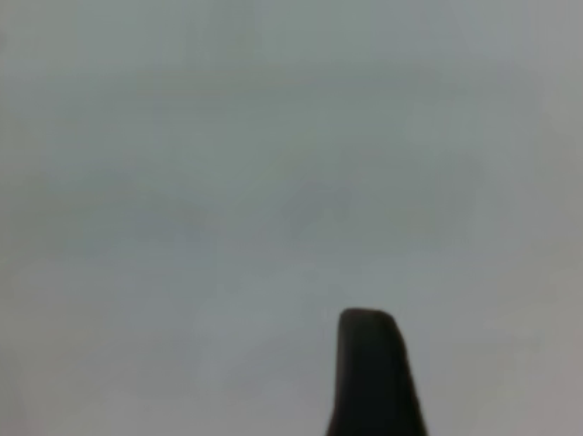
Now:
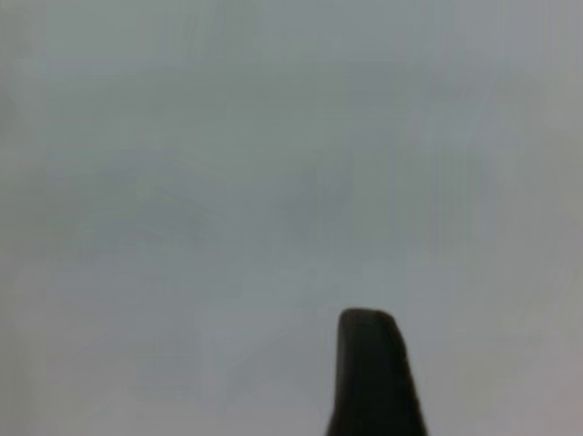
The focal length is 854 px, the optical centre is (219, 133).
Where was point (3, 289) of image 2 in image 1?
[3, 288]
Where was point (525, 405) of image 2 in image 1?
[524, 404]
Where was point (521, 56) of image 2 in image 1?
[520, 57]
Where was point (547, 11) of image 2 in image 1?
[546, 12]
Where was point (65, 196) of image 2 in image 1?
[65, 195]
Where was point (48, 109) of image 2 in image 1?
[48, 108]
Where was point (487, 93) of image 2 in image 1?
[487, 93]
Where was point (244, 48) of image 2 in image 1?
[244, 48]
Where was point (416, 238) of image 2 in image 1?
[415, 237]
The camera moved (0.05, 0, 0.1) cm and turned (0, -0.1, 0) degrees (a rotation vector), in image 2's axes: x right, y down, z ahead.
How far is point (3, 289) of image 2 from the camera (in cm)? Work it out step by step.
In image 1: (3, 288)
Lens distortion: small
Corrected for the turn = (3, 288) rotated by (0, 0.1, 0) degrees = (5, 288)
Shift in x = 5 - 3 = 2 px, too small to triangulate
Estimated depth ~ 49.9 cm
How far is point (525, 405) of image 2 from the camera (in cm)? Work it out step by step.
In image 1: (524, 404)
Lens distortion: small
Corrected for the turn = (524, 404) rotated by (0, 0.1, 0) degrees = (526, 404)
Shift in x = 526 - 525 = 1 px, too small to triangulate
Estimated depth ~ 45.9 cm
